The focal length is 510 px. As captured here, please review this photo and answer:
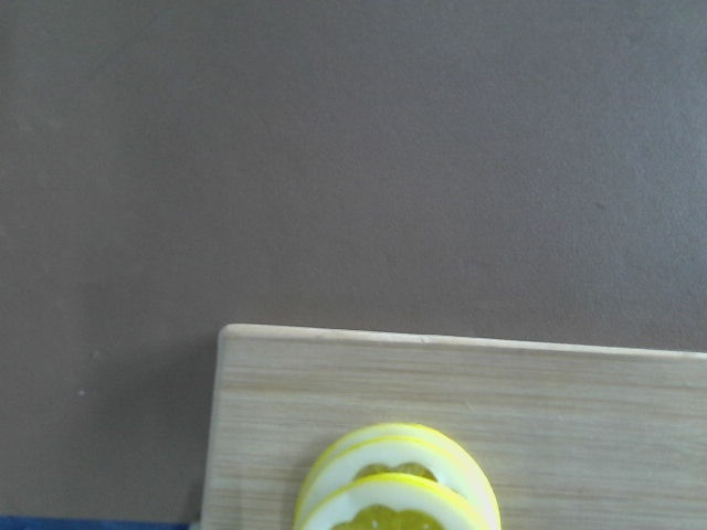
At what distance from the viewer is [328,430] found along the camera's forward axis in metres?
0.159

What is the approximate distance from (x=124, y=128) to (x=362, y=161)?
90mm

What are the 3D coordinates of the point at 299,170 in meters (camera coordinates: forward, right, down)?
(0.186, -0.020, -0.034)

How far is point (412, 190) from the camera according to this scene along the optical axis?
0.603ft

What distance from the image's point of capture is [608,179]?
182 mm

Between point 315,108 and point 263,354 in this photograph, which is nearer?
point 263,354

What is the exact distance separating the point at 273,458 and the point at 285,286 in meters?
0.057

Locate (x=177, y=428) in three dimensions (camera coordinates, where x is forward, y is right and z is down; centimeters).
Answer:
(17.7, -6.2, 5.8)

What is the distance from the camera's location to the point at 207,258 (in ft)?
0.603

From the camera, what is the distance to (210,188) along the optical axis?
187 mm

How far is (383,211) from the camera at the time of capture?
18.3cm

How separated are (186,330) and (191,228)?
0.121 ft

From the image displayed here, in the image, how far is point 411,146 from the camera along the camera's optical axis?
0.609 feet

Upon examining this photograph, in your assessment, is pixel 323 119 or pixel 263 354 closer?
pixel 263 354

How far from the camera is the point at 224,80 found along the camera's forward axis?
191 mm

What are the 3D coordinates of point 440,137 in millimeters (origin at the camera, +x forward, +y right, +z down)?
(186, 31, -46)

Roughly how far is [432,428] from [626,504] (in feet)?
0.203

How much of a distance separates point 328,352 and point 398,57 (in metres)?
0.111

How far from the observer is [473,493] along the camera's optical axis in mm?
145

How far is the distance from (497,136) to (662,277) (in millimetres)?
76
